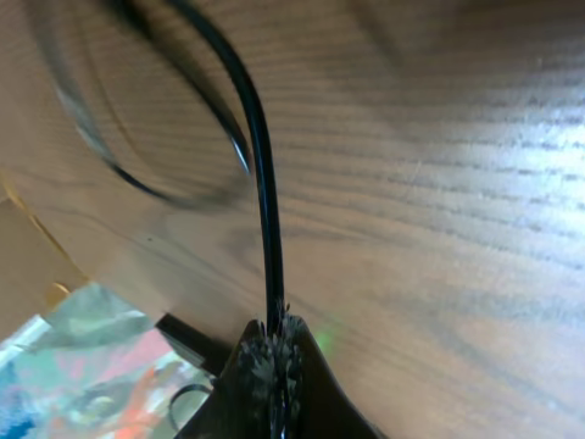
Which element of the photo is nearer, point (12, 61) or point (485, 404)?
point (485, 404)

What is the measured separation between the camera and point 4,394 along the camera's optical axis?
706 mm

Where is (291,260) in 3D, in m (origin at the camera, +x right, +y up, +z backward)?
(-0.001, -0.021, -0.202)

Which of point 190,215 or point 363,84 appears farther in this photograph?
point 190,215

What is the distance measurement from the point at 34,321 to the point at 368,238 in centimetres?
79.0

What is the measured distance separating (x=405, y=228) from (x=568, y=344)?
0.198 feet

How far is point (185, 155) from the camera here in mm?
201

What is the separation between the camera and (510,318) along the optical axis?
136 mm

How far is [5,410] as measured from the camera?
712mm

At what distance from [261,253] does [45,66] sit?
7.15 inches

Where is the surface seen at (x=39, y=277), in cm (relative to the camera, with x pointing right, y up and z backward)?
(-47.5, -10.9, -70.9)

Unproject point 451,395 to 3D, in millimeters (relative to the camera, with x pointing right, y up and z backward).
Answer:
(74, -83, -190)

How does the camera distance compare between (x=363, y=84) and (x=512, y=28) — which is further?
(x=363, y=84)

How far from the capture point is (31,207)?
63.7 centimetres

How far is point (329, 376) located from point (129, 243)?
351mm

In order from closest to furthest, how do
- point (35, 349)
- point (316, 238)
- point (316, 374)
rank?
point (316, 374) < point (316, 238) < point (35, 349)

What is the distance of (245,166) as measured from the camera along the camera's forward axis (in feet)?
0.571

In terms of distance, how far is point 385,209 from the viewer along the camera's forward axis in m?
0.139

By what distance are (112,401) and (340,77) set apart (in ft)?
3.253

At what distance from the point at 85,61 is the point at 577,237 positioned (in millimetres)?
224

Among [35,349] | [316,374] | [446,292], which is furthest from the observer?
[35,349]

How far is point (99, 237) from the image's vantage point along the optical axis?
44.8cm

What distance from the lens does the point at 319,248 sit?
0.588 feet
